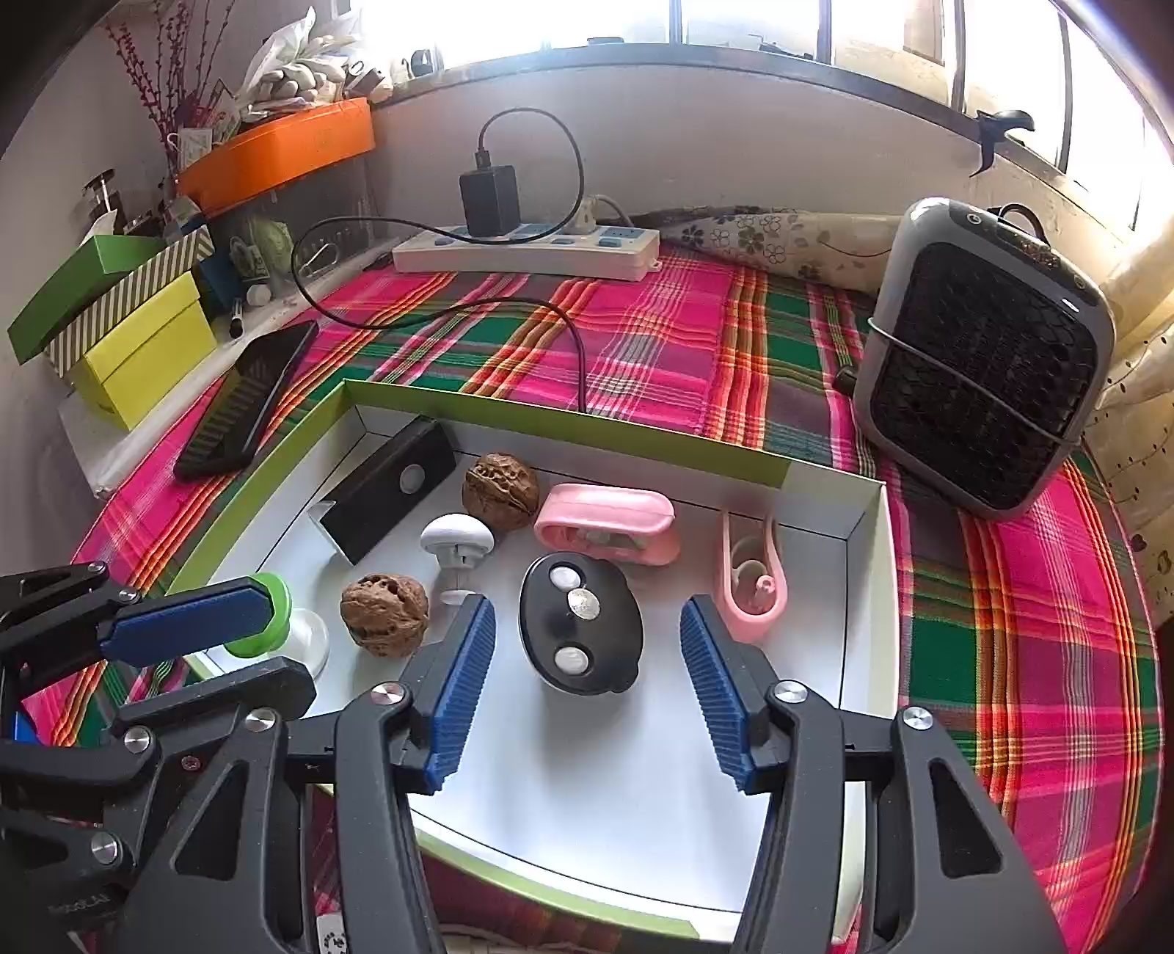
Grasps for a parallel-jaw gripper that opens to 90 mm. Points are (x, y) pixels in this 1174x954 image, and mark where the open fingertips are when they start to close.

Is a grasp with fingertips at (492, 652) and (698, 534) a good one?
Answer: Yes

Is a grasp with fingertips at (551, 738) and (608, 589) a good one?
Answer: No

